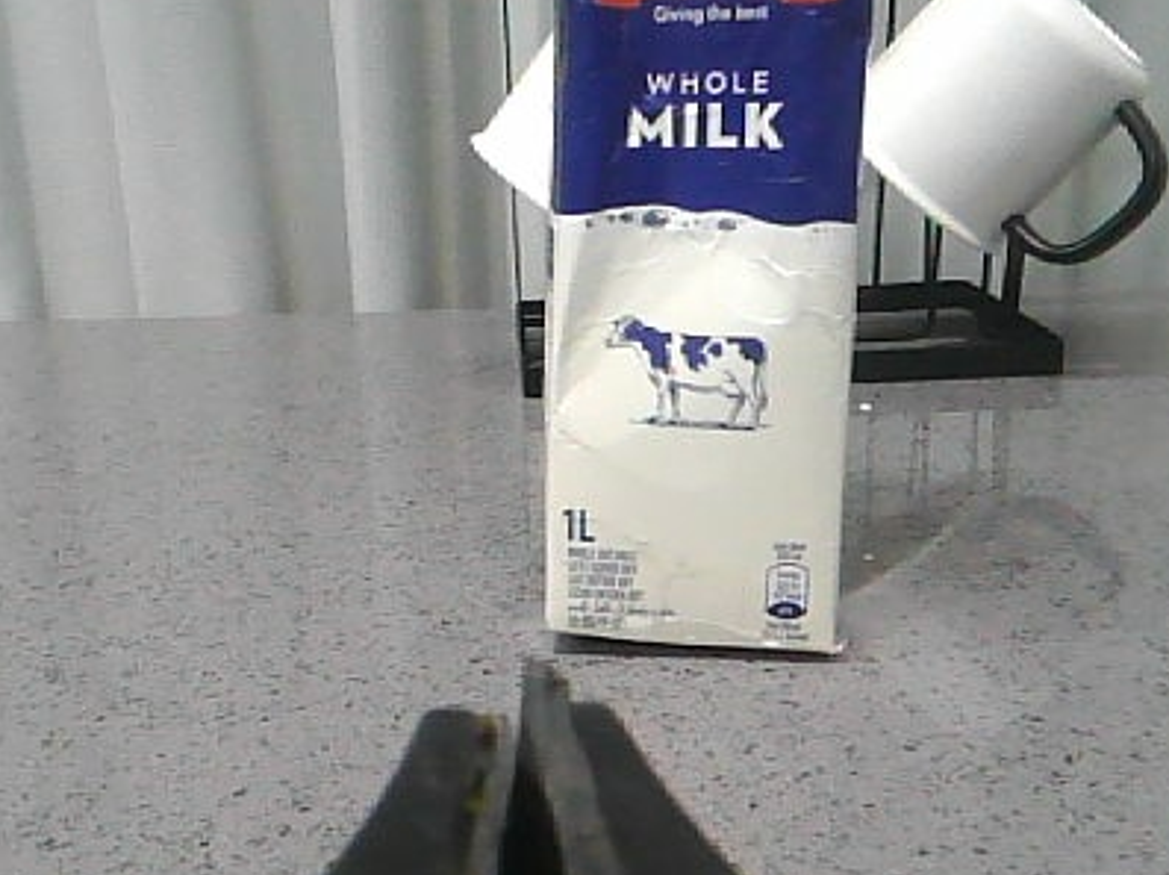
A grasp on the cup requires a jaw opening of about 11.7 cm.
